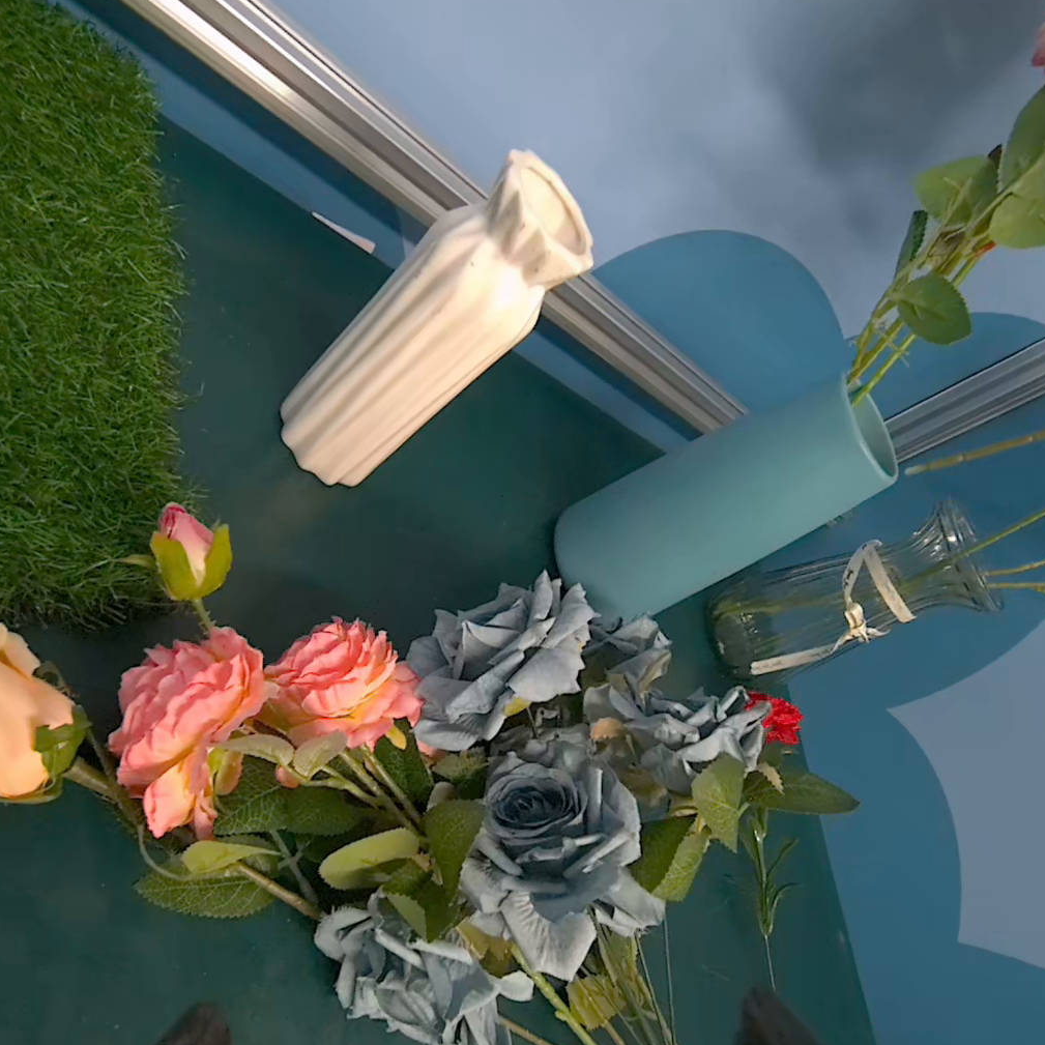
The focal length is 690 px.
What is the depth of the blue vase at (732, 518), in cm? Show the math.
Actual span ≈ 8.2 cm
Endpoints: (693, 441), (754, 561)
Apparent span = sqrt((754 - 693)^2 + (561 - 441)^2) = 135 px
Depth = focal length * actual span / apparent span = 690 * 8.2 / 135 = 41.9 cm
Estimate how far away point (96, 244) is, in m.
0.31
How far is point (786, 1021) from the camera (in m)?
0.09
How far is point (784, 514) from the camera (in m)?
0.42
